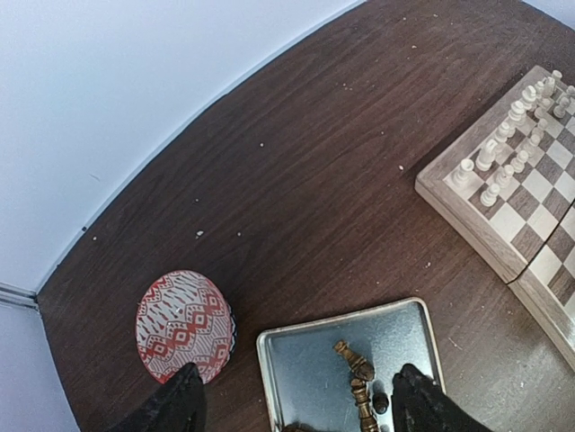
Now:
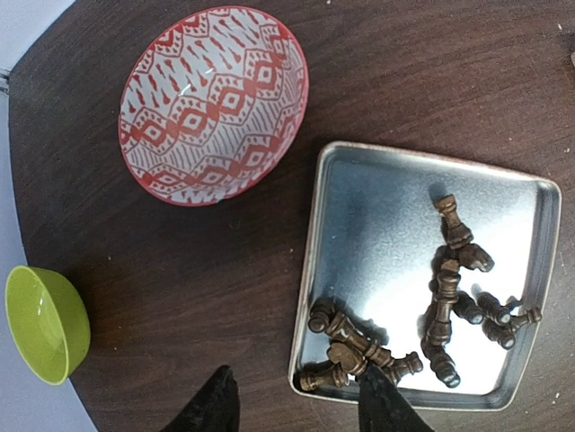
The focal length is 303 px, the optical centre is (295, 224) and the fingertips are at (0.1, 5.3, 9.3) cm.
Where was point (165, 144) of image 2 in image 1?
[169, 354]
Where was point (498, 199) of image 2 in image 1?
[380, 327]
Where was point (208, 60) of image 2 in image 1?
[179, 298]
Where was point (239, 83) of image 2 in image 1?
[201, 308]
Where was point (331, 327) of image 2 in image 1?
out of view
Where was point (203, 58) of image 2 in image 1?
[175, 298]
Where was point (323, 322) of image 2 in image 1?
out of view
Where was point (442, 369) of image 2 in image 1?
out of view
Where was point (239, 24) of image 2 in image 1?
[187, 278]
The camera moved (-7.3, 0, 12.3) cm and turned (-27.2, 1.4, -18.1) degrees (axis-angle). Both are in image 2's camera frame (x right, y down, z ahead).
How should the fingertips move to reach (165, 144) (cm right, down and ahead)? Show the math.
Same point in image 1: (169, 354)
Lens distortion: too large to triangulate
Depth: about 18.4 cm
Right of the camera: about -8.6 cm
Down from the camera: about -5.3 cm
From the fingertips = (right, down, depth) - fingertips = (-8.6, -5.3, 18.4) - (0.1, 5.3, 9.3) = (-8.7, -10.6, 9.1) cm
Would the fingertips close on that exact spot? no
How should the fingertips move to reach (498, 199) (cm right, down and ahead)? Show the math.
Same point in image 1: (380, 327)
Lens distortion: too large to triangulate
Depth: about 16.9 cm
Right of the camera: about 13.4 cm
Down from the camera: about -1.7 cm
From the fingertips = (right, down, depth) - fingertips = (13.4, -1.7, 16.9) - (0.1, 5.3, 9.3) = (13.3, -7.0, 7.6) cm
Would the fingertips close on that exact spot? no
